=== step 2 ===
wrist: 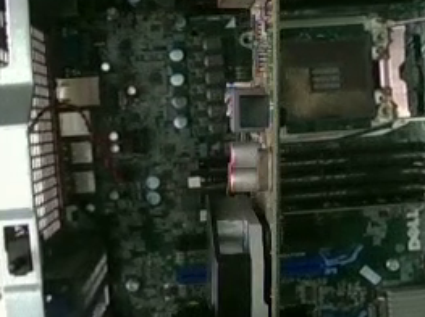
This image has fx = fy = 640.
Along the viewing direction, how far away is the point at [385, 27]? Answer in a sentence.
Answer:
It's about 393 millimeters away.
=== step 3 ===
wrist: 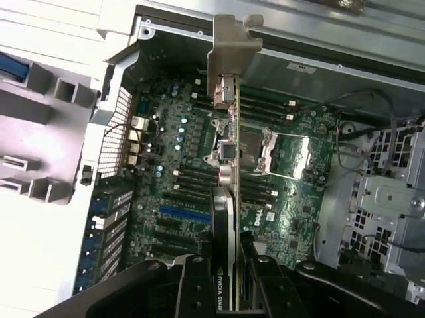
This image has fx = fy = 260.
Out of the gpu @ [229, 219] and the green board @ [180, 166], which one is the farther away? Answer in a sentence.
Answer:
That would be the green board.
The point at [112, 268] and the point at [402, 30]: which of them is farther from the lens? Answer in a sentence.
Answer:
The point at [402, 30] is deeper.
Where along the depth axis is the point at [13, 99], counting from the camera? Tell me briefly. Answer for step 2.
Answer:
About 255 millimeters from the camera.
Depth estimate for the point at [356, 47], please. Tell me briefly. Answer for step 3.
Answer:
419 millimeters or so.
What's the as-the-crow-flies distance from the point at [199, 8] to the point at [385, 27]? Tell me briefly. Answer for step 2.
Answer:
Roughly 116 millimeters.
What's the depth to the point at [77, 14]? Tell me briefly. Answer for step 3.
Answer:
Looks like 406 millimeters.
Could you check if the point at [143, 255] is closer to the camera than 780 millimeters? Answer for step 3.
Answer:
yes
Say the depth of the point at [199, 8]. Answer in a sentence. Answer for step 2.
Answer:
The depth is 390 millimeters.
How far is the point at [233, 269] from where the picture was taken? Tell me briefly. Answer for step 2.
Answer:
Approximately 142 millimeters.
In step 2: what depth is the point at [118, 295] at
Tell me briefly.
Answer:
402 millimeters, roughly.
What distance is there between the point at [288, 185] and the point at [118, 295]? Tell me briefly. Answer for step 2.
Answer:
About 127 millimeters apart.
